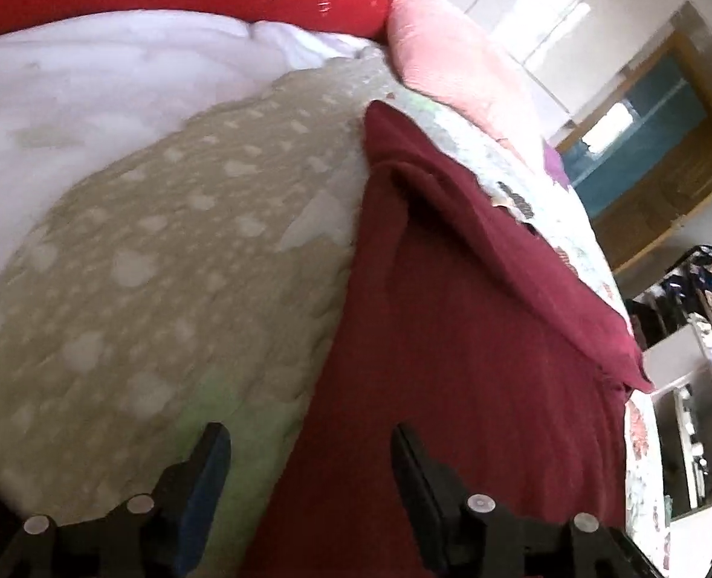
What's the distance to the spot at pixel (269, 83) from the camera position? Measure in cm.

Maybe 28.2cm.

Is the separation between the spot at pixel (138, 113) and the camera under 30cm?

Yes.

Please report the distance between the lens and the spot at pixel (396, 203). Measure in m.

I'd say 0.225m.

